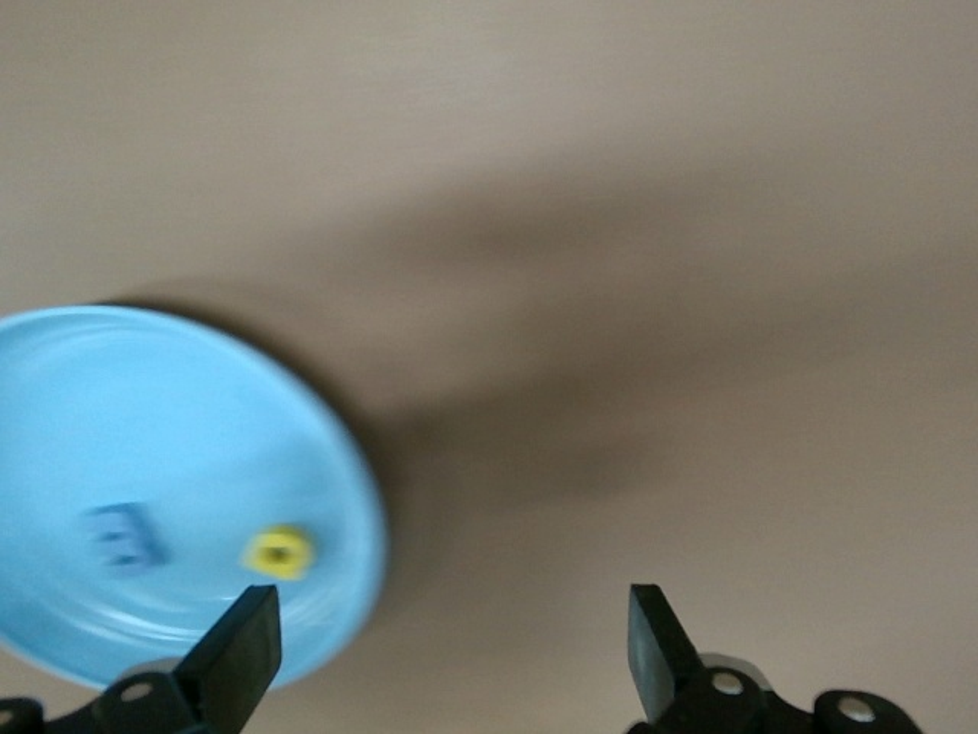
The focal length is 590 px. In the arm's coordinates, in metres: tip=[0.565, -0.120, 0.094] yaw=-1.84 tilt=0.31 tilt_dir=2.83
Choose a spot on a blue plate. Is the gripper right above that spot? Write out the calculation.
Blue plate: at (161, 447)
Going straight down, the gripper lands at: (471, 425)
Error right in the image ≈ -0.135 m
Error up in the image ≈ -0.006 m
Image right, in the arm's axes = (cos(yaw), sin(yaw)) = (cos(-1.84), sin(-1.84)) = (-0.266, -0.964)
Image up, in the arm's axes = (-sin(yaw), cos(yaw)) = (0.964, -0.266)
Move = error right × image right + error up × image up = -0.135 × (-0.266, -0.964) + (-0.006) × (0.964, -0.266) = (0.030, 0.132) m
New position = tip + move = (0.565, -0.120) + (0.030, 0.132) = (0.595, 0.012) m
Distance to move = √(0.030² + 0.132²) = 0.135 m
Lined up (within 0.02 m)? 0.135 ≥ 0.02, so no
